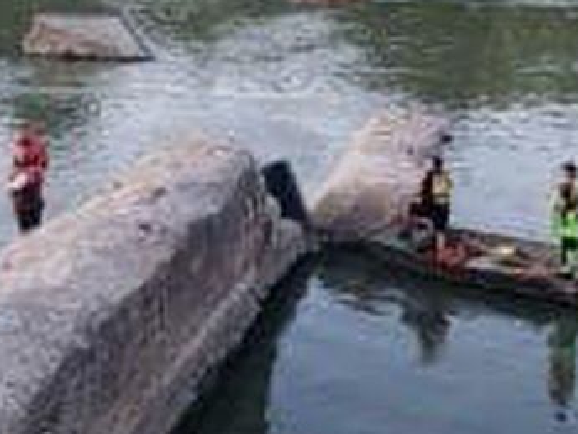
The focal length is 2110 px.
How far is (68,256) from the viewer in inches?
962

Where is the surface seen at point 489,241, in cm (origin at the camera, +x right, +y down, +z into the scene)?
(298, 37, 3119)

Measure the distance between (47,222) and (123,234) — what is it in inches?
143

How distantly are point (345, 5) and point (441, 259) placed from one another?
30068mm

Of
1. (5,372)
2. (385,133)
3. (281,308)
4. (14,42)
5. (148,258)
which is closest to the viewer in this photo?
(5,372)

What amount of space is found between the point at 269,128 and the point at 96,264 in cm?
1840

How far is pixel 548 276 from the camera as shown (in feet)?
96.0

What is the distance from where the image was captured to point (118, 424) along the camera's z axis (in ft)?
75.7

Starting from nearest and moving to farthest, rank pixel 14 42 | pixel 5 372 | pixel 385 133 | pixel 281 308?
pixel 5 372, pixel 281 308, pixel 385 133, pixel 14 42

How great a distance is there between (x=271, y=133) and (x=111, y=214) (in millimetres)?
15609

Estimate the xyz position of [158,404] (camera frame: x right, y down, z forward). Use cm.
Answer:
(-149, 215, 2461)

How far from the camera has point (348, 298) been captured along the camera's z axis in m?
30.5

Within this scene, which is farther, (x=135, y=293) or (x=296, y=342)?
(x=296, y=342)

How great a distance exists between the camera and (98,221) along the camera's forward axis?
26.1m

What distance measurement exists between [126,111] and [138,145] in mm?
3590

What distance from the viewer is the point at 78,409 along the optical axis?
71.1 feet

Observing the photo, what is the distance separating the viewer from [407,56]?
51.5 meters

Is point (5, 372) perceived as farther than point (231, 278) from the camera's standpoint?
No

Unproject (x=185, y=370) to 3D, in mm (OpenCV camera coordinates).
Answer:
(-1238, 1854, 25803)

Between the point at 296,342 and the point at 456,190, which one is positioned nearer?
the point at 296,342

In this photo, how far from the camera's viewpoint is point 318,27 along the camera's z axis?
2188 inches

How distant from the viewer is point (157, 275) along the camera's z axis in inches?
972

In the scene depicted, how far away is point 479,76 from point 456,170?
35.2 ft
